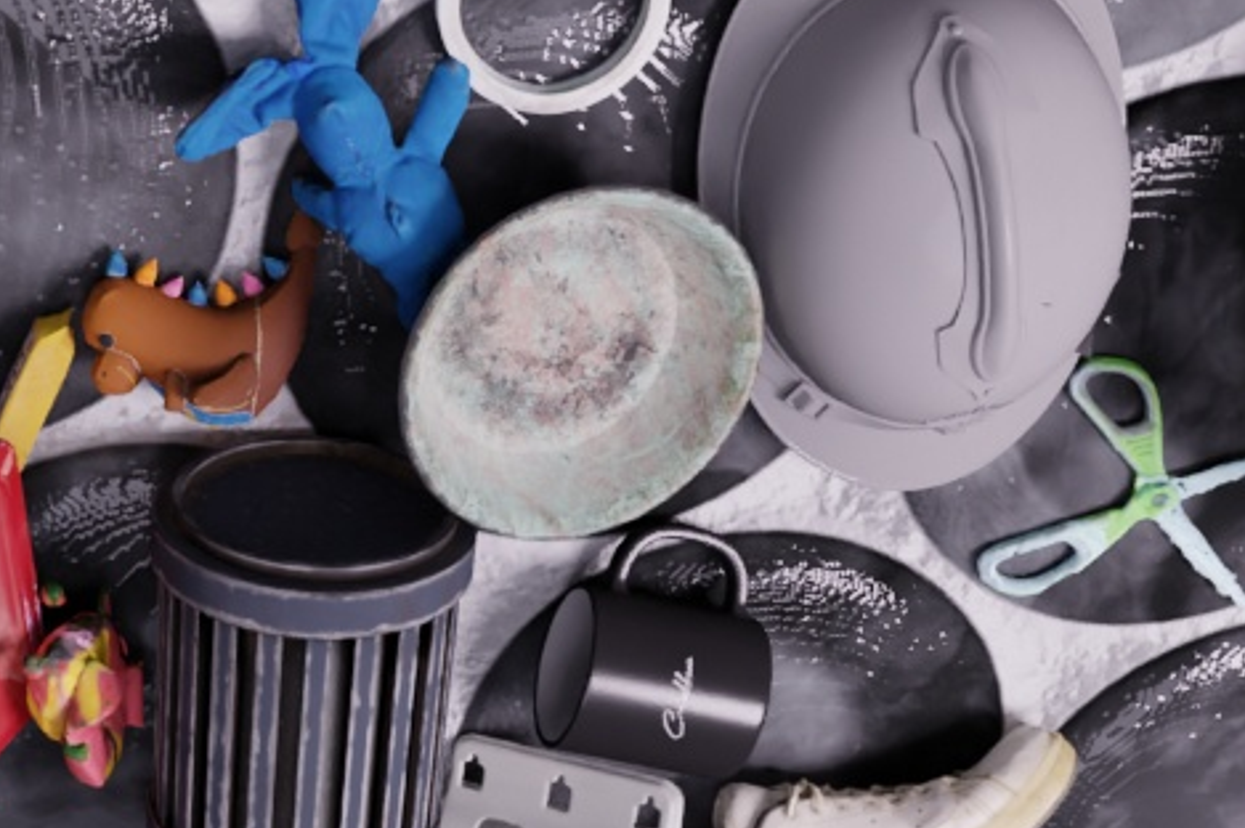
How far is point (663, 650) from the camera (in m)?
1.084
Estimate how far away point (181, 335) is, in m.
0.987
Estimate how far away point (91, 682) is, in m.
1.081
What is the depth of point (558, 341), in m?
0.979
